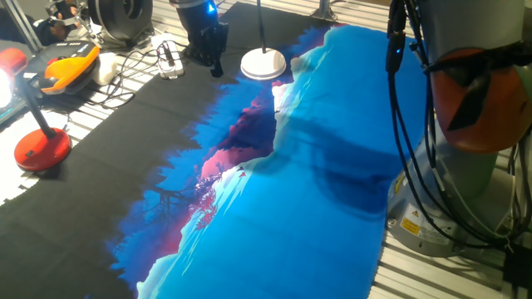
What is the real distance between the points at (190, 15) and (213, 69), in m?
0.134
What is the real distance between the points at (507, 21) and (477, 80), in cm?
7.2
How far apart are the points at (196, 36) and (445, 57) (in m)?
0.453
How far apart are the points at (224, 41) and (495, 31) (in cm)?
51.7
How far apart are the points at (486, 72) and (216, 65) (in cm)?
51.8
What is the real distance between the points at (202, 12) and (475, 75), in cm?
47.2
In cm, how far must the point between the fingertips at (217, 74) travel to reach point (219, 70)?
1.1
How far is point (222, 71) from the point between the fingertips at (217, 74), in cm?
1.5
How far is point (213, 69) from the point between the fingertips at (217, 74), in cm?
2.9
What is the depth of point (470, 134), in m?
0.499
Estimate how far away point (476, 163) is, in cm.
52.3
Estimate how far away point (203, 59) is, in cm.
77.1
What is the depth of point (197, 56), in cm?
75.4
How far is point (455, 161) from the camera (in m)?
0.548
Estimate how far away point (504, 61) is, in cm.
45.6
